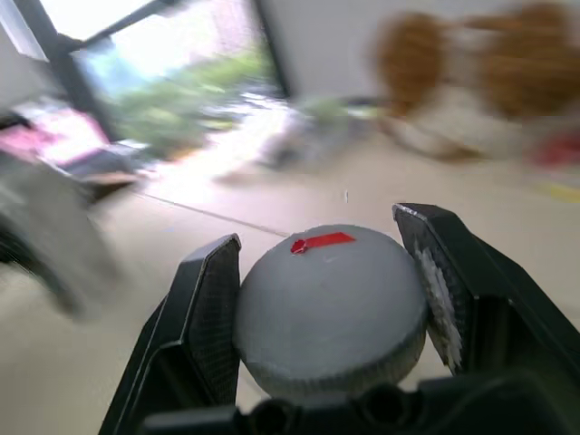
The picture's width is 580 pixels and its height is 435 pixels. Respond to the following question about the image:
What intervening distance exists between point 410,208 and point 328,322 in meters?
0.04

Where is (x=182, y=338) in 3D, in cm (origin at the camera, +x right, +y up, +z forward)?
(-1.8, -2.2, 6.3)

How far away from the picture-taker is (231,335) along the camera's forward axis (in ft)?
0.27

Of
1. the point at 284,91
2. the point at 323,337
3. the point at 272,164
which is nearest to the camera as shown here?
the point at 323,337

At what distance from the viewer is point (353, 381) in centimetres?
6.7

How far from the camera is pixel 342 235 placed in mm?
97

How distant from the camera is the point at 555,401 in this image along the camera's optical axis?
5.9 cm

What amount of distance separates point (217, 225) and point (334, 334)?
1.337 ft

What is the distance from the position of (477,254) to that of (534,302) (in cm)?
1.2

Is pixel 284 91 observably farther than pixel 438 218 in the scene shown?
Yes

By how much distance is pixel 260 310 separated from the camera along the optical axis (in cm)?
8.3

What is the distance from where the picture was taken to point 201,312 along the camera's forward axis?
2.79 inches

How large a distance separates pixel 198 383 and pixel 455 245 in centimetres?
5.5

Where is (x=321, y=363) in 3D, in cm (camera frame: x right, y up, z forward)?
(0.7, -2.9, 6.9)

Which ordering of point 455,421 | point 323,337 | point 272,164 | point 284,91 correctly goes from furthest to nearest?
point 284,91 > point 272,164 > point 323,337 > point 455,421

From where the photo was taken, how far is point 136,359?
0.06 metres

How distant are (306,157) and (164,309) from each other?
47.3 centimetres

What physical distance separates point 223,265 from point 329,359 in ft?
0.11

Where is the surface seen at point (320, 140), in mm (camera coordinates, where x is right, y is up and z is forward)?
(49, 110, 523)

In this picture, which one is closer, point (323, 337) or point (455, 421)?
point (455, 421)

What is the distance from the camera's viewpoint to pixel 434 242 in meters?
0.07

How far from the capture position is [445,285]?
0.07 meters

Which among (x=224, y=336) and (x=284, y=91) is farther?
(x=284, y=91)
